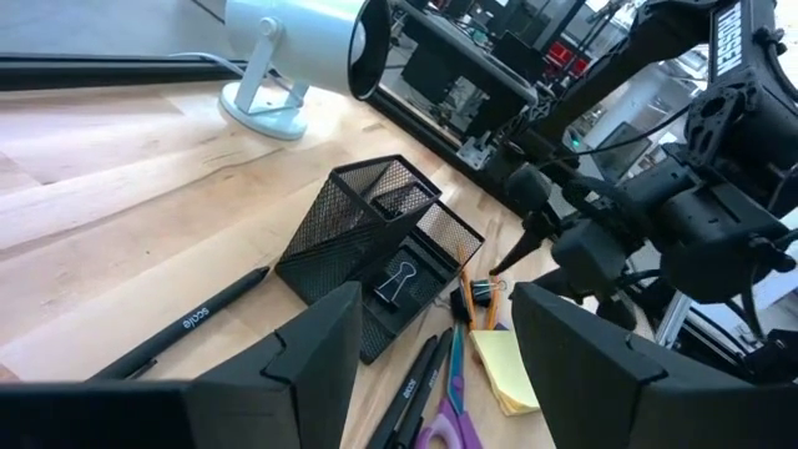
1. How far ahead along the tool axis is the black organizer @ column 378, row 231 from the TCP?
17.7 centimetres
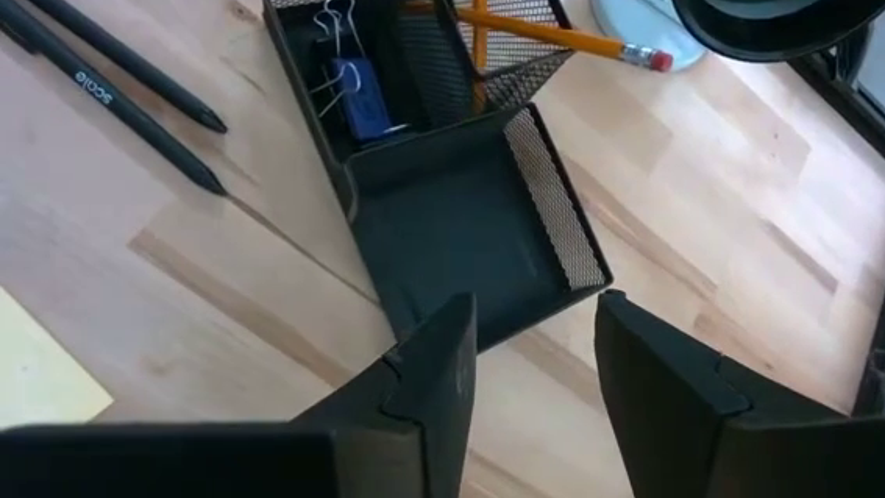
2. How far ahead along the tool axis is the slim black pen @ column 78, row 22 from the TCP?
16.5 centimetres
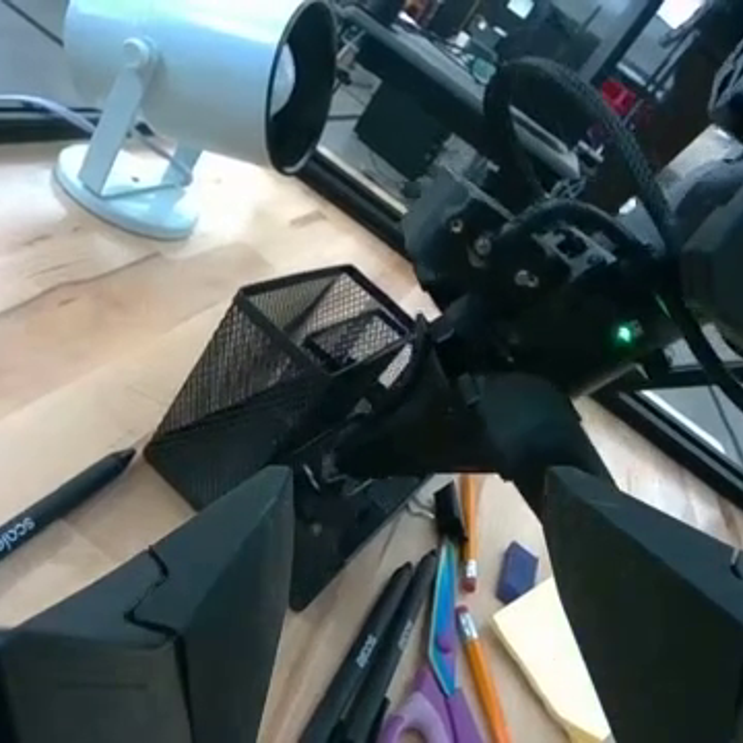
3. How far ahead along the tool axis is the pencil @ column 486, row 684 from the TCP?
15.0 centimetres
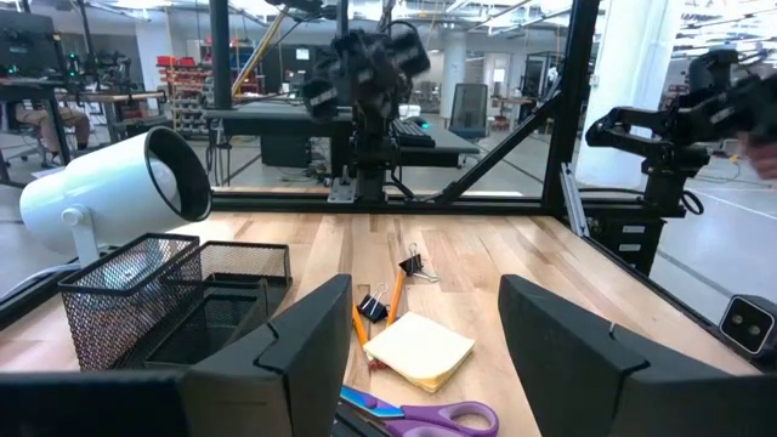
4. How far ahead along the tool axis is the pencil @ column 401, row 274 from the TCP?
35.7 centimetres
